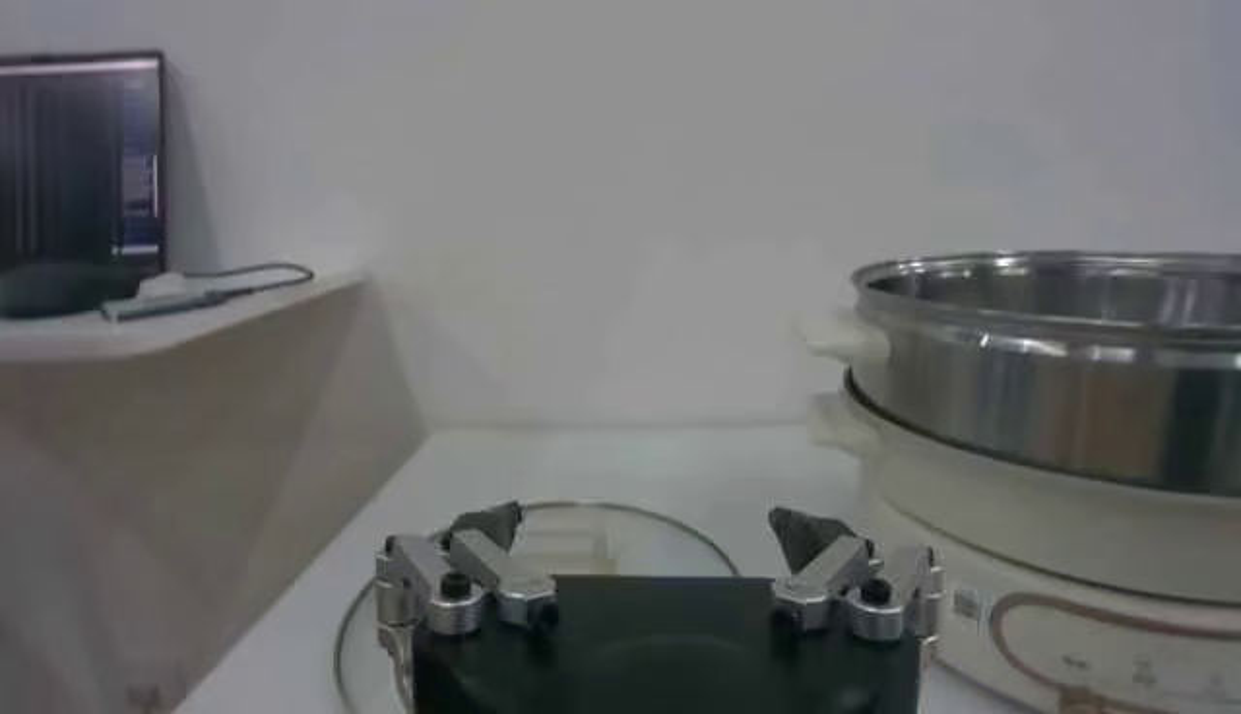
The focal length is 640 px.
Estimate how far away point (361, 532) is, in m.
0.587
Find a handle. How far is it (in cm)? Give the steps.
Position in the image: (842, 338)
Opposite edges: (805, 342), (882, 333)
Apparent span = √((882 − 805)² + (342 − 333)²) = 78 px
Real span ≈ 4.3 cm
Distance = focal length × real span ÷ apparent span = 640 × 4.3 ÷ 78 = 35.3 cm
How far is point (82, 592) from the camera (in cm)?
85.4
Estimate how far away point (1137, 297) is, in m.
0.462
